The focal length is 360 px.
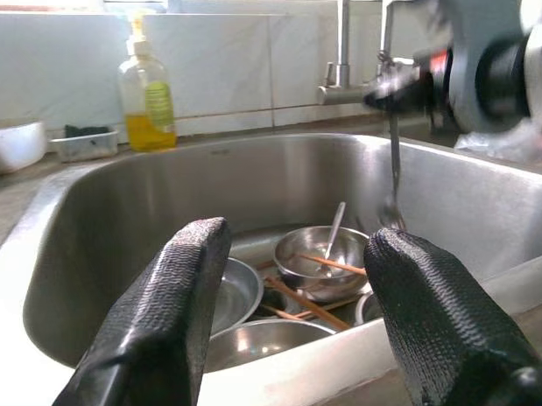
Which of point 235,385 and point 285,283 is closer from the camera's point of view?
point 235,385

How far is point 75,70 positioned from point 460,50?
516mm

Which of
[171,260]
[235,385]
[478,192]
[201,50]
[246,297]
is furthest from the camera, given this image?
[201,50]

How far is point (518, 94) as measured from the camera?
0.582ft

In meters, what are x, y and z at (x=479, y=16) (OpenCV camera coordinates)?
(0.112, -0.101, 0.185)

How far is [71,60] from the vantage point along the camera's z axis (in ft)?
1.648

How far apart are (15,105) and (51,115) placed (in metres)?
0.045

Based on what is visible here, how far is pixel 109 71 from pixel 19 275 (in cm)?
41.0

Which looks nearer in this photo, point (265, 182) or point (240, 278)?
point (240, 278)

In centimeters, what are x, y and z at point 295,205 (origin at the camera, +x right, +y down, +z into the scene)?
(4.4, 0.5, 63.8)

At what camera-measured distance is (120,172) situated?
1.586ft

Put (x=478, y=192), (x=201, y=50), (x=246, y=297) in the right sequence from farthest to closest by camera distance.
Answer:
(x=201, y=50), (x=246, y=297), (x=478, y=192)

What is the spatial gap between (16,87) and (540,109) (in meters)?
0.597

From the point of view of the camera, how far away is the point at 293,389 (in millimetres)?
120

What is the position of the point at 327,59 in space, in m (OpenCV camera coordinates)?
(0.109, -0.276, 0.671)

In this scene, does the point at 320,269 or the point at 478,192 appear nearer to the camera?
the point at 478,192

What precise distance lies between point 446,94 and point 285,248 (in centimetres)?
38.3

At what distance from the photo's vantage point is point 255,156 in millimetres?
602

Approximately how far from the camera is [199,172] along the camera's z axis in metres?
0.570

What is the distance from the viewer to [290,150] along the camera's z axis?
2.008ft

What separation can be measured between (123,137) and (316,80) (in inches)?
14.54

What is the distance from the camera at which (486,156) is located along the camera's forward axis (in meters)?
0.415

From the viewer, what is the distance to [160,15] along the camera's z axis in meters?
0.535
